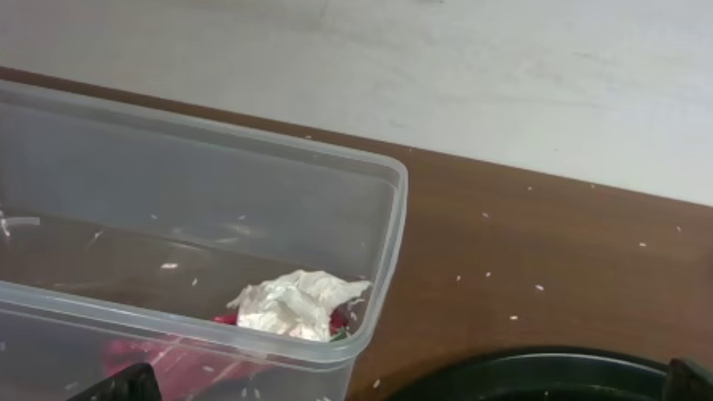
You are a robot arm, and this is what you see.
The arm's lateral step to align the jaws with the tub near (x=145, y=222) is 208mm to the left.
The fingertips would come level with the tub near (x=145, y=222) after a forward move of 277mm.
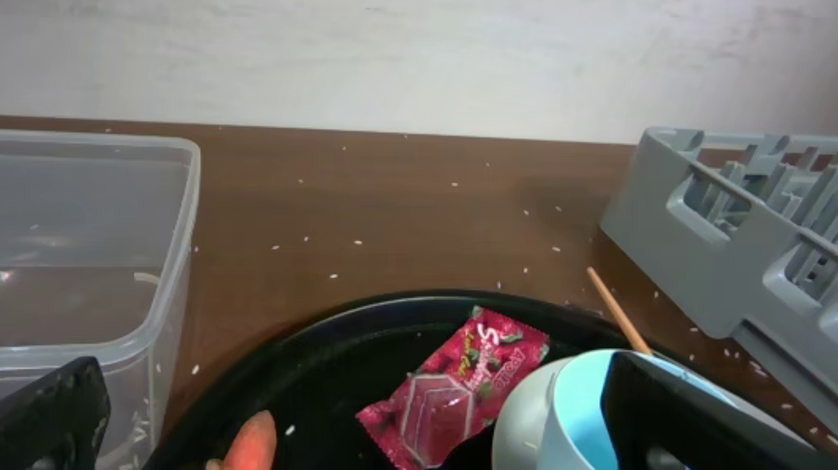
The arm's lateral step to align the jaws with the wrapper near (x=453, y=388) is 56mm to the right.
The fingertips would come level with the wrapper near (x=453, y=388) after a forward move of 152mm.
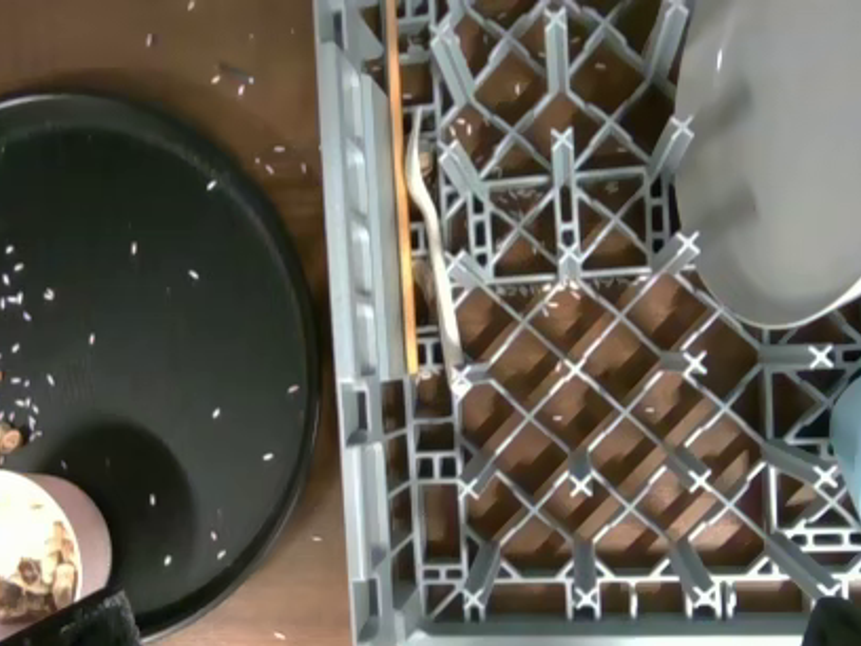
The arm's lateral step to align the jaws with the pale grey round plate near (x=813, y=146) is 148mm to the right.
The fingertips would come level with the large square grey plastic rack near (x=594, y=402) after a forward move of 290mm.
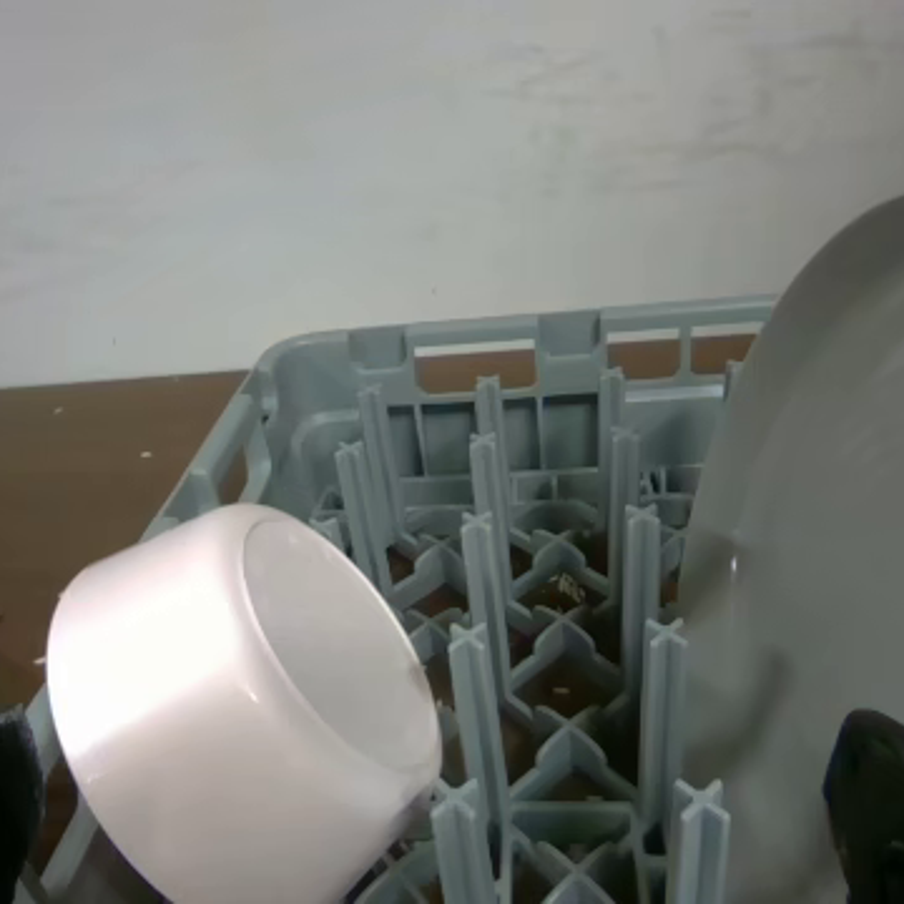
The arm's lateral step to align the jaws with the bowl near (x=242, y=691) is 42mm to the left.
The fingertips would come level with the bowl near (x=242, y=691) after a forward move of 77mm.
